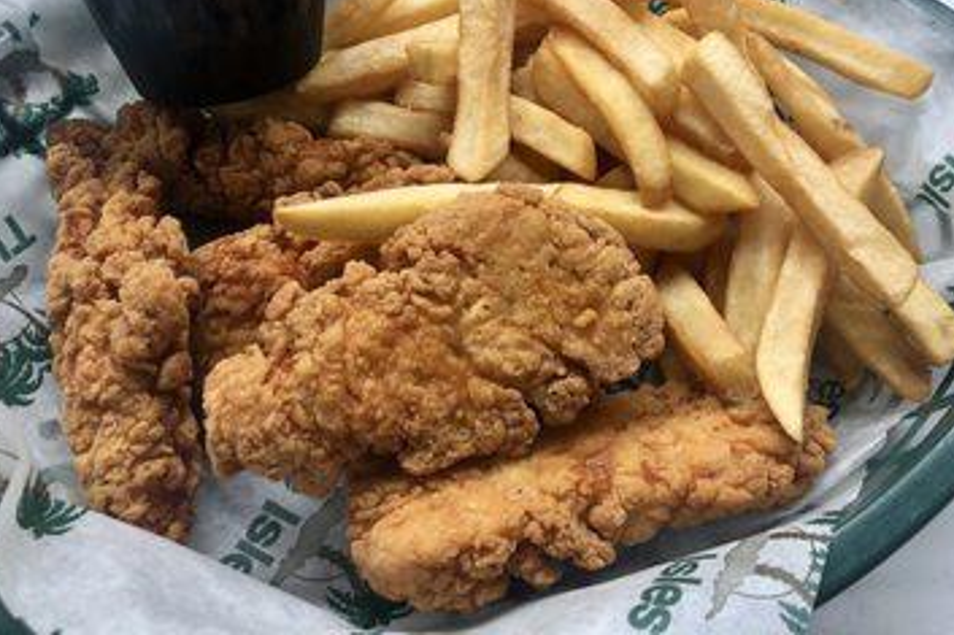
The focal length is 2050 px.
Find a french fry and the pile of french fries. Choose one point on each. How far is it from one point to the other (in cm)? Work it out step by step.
French fry: at (431, 198), depth ≈ 47.0 cm
Pile of french fries: at (649, 144), depth ≈ 48.0 cm
Gap in the image plane ≈ 5.2 cm
Depth gap = 48.0 − 47.0 = 1.0 cm
Straight-line distance = √(gap in the image plane² + depth gap²) = √(5.2² + 1.0²) = 5.3 cm
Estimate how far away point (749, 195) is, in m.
0.481
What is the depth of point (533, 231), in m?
0.455
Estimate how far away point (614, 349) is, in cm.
44.9
